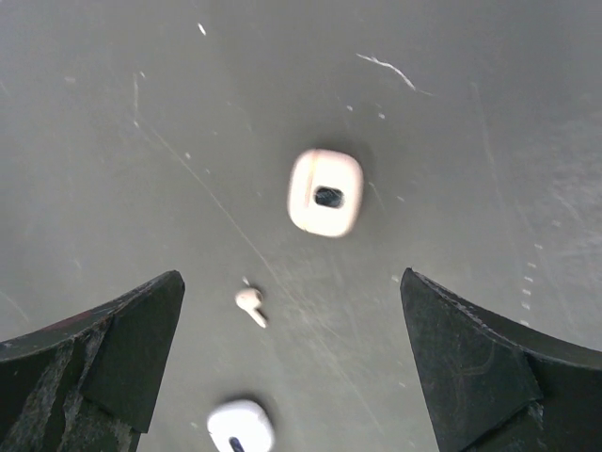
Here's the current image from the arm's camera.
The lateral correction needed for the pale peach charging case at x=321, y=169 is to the right.
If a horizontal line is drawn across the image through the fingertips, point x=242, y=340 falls below it.
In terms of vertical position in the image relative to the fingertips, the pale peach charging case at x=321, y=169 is further up.
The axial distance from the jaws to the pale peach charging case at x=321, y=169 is 9 centimetres.
